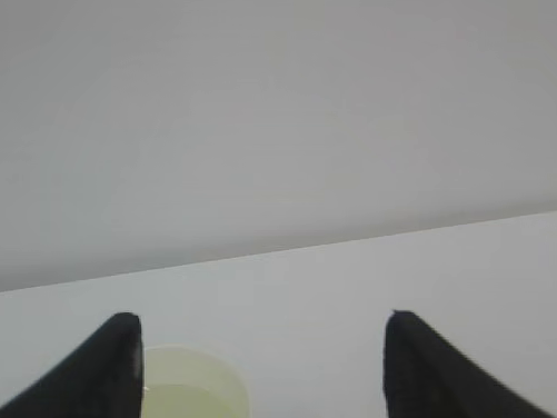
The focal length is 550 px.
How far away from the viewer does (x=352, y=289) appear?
16.78 inches

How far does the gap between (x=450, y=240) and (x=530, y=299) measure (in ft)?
0.303

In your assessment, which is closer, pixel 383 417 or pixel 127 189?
pixel 383 417

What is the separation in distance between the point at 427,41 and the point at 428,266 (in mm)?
179

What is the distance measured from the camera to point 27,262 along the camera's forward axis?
43.4 cm

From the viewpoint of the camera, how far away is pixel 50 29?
349 millimetres

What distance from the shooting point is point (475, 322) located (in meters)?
0.393

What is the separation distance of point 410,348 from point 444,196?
0.444 metres

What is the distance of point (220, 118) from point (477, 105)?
0.222m

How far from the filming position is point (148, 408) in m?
0.242

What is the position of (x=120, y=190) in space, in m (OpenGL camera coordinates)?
(-0.124, 0.014, -0.424)

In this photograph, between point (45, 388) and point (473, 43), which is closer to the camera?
point (45, 388)

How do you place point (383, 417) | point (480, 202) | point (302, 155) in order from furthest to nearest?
point (480, 202) > point (302, 155) > point (383, 417)

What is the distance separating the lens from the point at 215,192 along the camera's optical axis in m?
0.450

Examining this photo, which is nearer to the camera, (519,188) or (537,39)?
(537,39)

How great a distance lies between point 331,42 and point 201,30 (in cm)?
9.8

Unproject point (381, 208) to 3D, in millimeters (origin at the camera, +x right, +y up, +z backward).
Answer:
(95, 1, -511)

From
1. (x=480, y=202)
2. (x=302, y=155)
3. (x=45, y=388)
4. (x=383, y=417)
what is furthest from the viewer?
(x=480, y=202)

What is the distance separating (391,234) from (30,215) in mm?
322

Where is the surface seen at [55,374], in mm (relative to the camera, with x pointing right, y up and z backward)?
(-37, -27, -90)

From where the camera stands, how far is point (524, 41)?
0.455 meters

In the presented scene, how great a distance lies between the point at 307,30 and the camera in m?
0.398

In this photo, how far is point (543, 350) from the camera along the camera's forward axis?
1.212 ft
